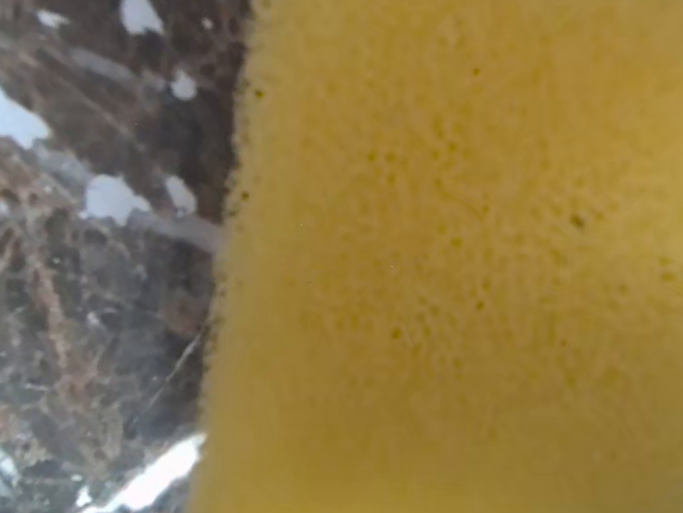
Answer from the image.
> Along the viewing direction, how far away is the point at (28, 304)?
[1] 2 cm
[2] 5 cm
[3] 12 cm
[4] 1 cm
[3] 12 cm
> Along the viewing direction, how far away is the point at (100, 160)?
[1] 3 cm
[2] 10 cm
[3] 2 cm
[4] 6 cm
[2] 10 cm
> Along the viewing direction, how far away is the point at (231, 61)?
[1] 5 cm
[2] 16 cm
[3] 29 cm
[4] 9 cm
[4] 9 cm
